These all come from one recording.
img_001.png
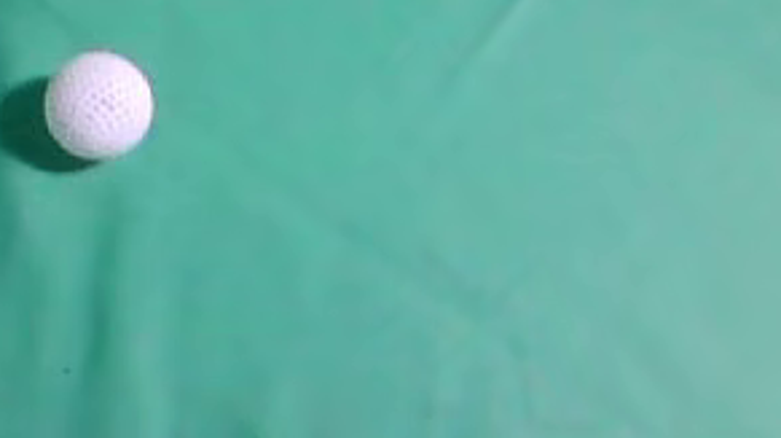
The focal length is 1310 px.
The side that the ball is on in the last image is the left.
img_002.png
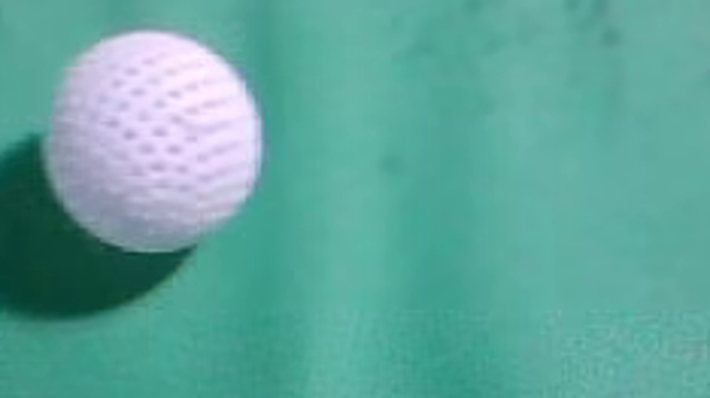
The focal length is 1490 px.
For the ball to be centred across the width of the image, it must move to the right.
